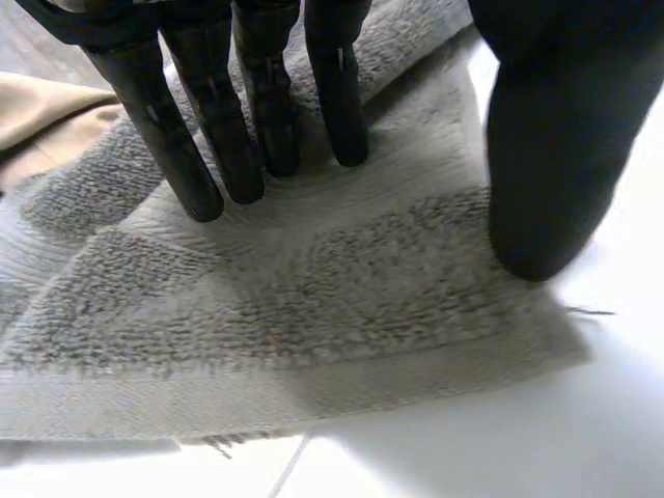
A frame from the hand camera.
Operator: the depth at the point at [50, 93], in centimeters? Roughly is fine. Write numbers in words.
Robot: Twenty-four centimetres
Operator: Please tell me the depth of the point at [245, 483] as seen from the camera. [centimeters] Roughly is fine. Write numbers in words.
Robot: Twelve centimetres
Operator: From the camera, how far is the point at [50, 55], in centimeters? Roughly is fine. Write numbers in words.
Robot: Fifty-seven centimetres
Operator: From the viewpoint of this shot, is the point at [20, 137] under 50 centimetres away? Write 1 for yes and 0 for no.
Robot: 1
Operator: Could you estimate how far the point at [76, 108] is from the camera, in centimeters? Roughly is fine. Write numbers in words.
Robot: Twenty-five centimetres
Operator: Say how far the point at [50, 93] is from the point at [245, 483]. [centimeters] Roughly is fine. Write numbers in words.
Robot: Twenty-five centimetres
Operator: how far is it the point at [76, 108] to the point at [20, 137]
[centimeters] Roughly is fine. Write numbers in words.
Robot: Four centimetres
